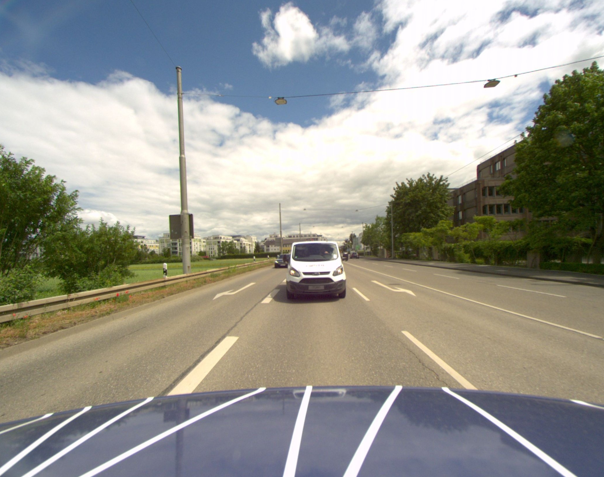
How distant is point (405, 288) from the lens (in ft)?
37.6

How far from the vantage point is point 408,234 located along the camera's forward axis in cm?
4149

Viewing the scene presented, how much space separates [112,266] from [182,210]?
17.4ft

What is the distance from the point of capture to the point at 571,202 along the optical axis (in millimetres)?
14265

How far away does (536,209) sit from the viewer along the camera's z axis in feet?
54.8

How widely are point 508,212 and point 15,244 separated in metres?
55.0

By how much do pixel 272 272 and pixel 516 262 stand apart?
1938 cm

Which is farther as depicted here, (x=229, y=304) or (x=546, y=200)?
(x=546, y=200)

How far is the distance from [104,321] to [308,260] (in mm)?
6550

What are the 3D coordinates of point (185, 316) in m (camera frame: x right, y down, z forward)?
(-3.18, 2.16, 7.26)

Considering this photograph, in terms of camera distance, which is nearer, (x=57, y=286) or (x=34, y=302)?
(x=34, y=302)

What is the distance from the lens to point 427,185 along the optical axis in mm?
46040

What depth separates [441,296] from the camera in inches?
364

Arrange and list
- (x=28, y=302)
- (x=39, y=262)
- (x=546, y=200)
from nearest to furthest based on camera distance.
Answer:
1. (x=28, y=302)
2. (x=39, y=262)
3. (x=546, y=200)

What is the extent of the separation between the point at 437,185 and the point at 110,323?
156 ft

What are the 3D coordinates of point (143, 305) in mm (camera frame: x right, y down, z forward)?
(-4672, 2016, 7916)

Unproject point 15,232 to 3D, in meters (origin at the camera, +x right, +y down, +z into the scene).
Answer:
(-6.57, -0.12, 6.35)

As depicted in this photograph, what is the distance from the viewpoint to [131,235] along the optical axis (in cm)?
852

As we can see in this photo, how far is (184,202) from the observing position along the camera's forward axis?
13195 millimetres

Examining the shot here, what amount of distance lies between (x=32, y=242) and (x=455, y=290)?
13.2 metres

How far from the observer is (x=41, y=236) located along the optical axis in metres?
5.90

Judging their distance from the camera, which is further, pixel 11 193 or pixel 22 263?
pixel 22 263

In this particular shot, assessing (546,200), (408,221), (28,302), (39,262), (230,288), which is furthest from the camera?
(408,221)
